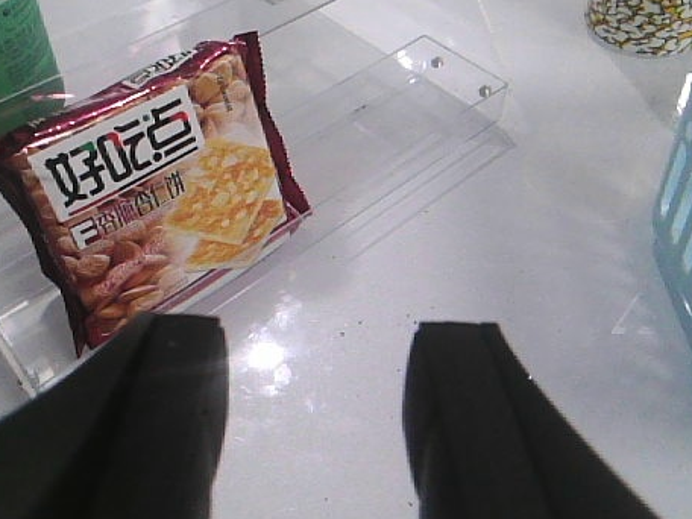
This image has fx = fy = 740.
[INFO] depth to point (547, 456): 85 millimetres
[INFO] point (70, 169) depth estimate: 328 millimetres
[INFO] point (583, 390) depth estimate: 395 millimetres
